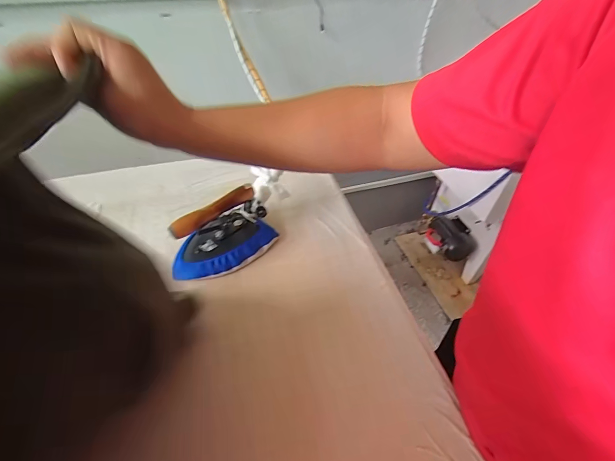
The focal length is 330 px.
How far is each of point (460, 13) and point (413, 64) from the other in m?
0.228

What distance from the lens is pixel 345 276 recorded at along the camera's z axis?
0.636 meters

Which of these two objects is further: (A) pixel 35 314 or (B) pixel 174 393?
(B) pixel 174 393

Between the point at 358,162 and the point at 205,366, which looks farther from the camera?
the point at 205,366

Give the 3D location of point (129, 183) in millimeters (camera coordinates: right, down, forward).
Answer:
(-405, -107, 746)

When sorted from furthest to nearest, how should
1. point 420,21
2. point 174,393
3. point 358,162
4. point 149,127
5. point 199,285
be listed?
point 420,21 → point 199,285 → point 174,393 → point 358,162 → point 149,127

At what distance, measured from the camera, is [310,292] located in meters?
0.613

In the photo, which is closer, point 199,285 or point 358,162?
point 358,162

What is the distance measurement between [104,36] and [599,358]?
44.8 centimetres

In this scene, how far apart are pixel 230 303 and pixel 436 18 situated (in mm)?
1153

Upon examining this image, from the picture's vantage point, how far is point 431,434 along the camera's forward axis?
0.446 metres

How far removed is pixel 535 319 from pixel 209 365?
43.8 centimetres

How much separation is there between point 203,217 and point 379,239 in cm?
150.1

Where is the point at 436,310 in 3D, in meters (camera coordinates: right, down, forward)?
(0.633, 0.391, 1.612)

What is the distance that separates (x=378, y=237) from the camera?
1956mm

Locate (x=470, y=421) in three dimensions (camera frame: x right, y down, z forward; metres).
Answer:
(0.211, 0.248, 0.426)

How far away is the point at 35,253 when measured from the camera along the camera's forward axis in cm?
30.2

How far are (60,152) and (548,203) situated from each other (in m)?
0.917

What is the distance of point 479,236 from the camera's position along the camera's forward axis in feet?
4.879

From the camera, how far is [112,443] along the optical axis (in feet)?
1.365

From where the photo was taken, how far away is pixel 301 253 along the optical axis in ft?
2.196

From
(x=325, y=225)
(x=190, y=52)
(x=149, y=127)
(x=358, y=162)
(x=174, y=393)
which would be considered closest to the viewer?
(x=149, y=127)

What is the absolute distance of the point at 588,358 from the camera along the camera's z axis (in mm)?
215
